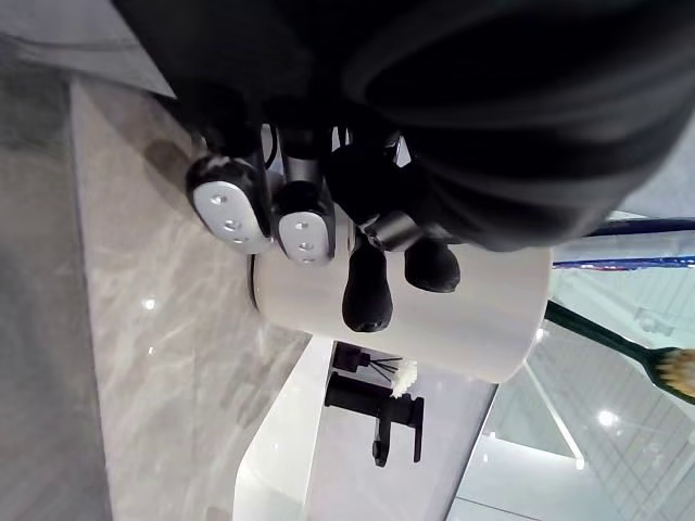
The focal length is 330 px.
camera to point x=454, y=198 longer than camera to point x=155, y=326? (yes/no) no
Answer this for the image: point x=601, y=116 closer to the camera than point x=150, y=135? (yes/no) yes
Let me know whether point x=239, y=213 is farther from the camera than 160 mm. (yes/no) no
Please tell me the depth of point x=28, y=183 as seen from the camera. Roughly 64 mm from the viewpoint.
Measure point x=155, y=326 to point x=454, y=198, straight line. Around 99 mm, point to point.
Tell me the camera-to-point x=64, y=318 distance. Maybe 78 mm.
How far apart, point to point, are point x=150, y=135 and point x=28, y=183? 31 mm
